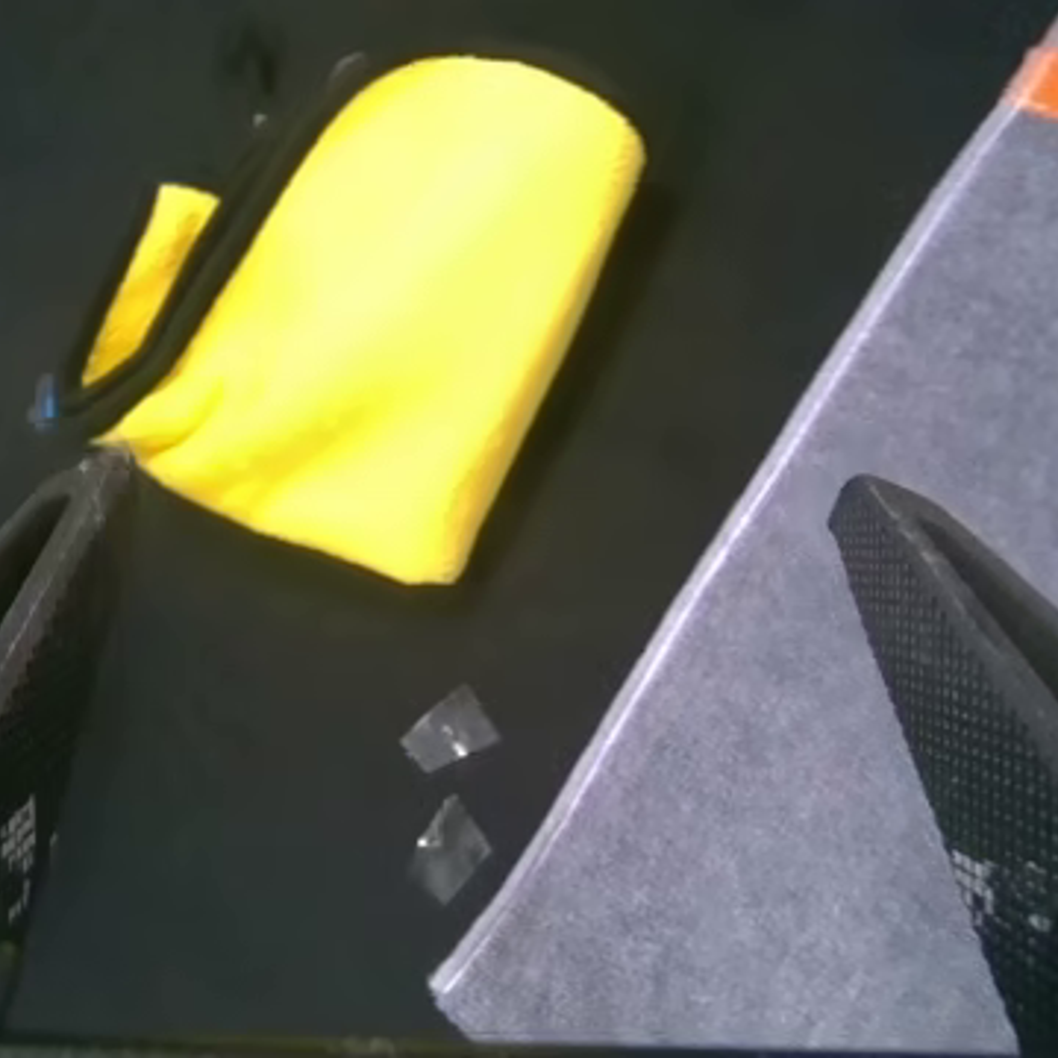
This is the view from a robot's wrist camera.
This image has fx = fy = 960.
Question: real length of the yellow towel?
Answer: 0.157 m.

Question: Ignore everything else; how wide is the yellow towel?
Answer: 0.103 m.

